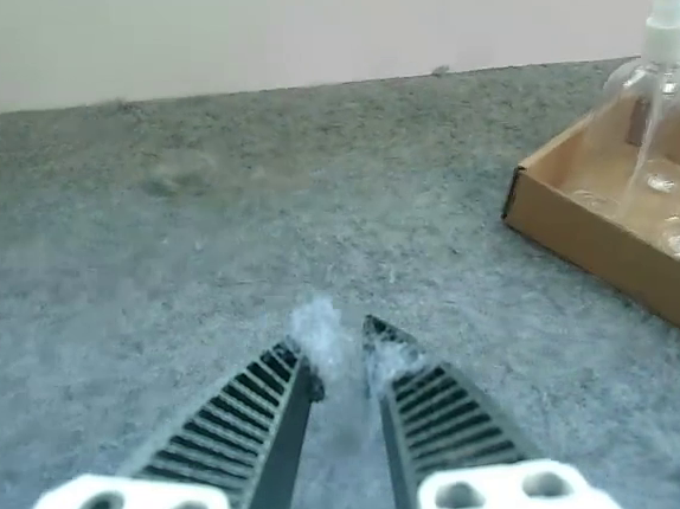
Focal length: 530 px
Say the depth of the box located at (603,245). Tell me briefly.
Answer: Close to 11 inches.
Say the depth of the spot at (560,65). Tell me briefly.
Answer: The camera is 19 inches from the spot at (560,65).
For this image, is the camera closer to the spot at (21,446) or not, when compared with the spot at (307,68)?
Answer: yep
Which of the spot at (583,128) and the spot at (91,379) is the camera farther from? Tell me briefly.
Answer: The spot at (583,128) is the more distant one.
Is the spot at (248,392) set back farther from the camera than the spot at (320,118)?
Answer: nope
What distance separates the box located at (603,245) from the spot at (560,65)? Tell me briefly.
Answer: Around 10 inches.
